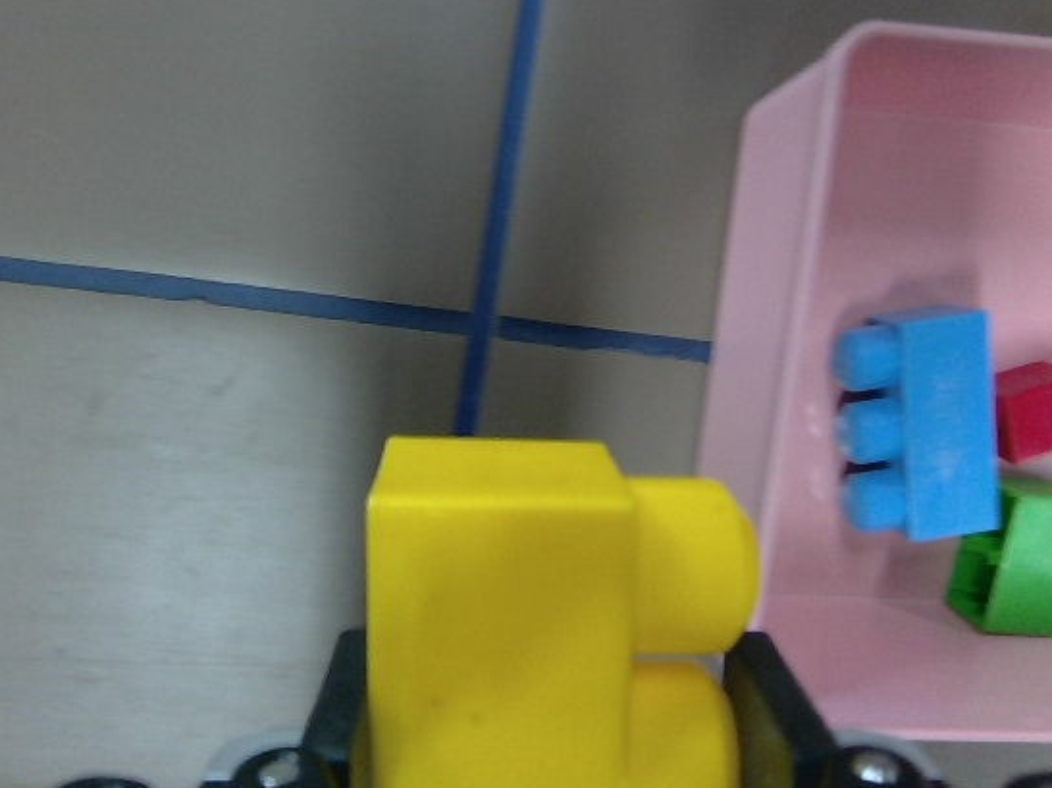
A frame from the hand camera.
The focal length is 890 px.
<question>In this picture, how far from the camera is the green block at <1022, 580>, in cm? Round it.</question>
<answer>39 cm</answer>
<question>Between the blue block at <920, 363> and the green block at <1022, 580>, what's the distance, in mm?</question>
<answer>106 mm</answer>
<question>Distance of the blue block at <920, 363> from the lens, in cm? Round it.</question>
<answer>38 cm</answer>
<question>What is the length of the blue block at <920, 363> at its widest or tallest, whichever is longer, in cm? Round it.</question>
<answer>10 cm</answer>
